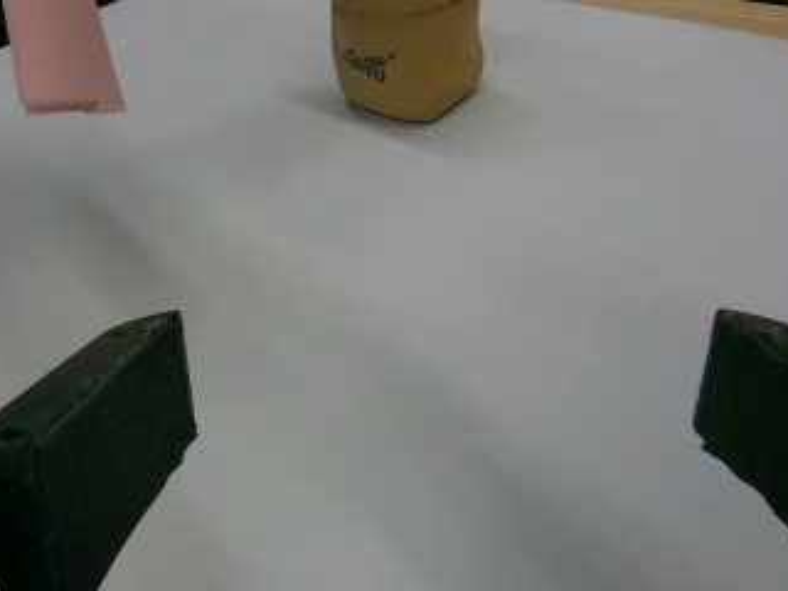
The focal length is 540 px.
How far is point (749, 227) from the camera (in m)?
0.205
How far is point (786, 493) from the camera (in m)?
0.075
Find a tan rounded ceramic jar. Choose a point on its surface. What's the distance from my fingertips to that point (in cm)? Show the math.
Where the fingertips would meet: pixel (435, 336), depth ≈ 11.2 cm
Tan rounded ceramic jar: pixel (407, 57), depth ≈ 26.1 cm
Ahead = object depth − fingertip depth = 26.1 − 11.2 = 14.9 cm
Right of the fingertips ≈ -0.1 cm
Down from the fingertips ≈ -12.5 cm
Total distance = √(ahead² + right² + down²) = √(14.9² + (-0.1)² + (-12.5)²) = 19.4 cm
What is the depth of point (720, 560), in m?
0.131
